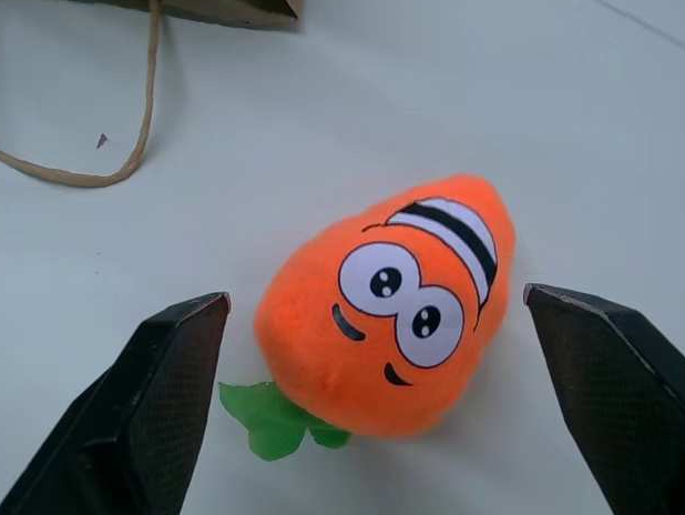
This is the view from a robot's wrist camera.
(1) At what distance from the camera does the carrot plush at (x=392, y=309) appear?
Solution: 4.5 in
(2) At what distance from the camera does the surface at (x=263, y=399) appear?
Solution: 5.1 in
(3) At what distance from the camera does the surface at (x=391, y=282) appear?
Solution: 4.6 in
(4) At what distance from the camera does the surface at (x=196, y=36) appear?
Solution: 7.8 in
